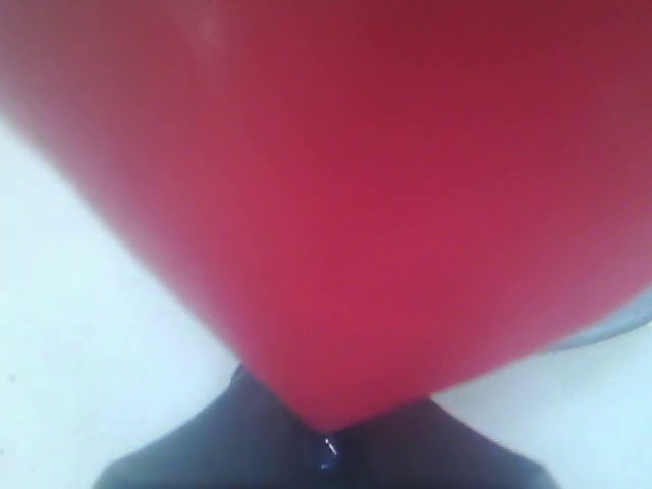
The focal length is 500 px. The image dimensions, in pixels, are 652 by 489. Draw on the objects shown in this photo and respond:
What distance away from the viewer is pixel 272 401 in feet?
0.252

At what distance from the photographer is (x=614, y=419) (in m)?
0.192

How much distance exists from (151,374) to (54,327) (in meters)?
0.044

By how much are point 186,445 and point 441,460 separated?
0.098 ft

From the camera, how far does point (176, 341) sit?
19.9cm

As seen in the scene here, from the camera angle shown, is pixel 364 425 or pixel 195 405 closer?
pixel 364 425

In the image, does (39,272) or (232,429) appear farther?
(39,272)

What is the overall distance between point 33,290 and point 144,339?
0.051 metres

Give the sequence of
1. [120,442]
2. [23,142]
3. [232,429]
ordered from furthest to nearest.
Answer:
[23,142]
[120,442]
[232,429]

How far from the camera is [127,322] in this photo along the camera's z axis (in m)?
0.201

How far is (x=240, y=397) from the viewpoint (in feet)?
0.249

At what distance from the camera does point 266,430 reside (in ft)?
0.216

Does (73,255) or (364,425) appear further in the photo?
(73,255)

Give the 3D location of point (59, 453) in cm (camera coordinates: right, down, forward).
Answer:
(-9.6, 8.4, 18.3)

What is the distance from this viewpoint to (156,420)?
0.188m

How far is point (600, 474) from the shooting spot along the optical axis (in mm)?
185

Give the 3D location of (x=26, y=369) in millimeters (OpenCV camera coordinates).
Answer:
(-114, 56, 194)

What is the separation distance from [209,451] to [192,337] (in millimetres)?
147

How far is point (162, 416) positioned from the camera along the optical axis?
189mm

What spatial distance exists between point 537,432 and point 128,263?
174mm

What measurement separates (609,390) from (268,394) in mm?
171

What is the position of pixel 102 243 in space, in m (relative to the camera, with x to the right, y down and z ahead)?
(-0.094, 0.009, 0.214)

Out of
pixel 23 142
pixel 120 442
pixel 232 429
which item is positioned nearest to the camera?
pixel 232 429
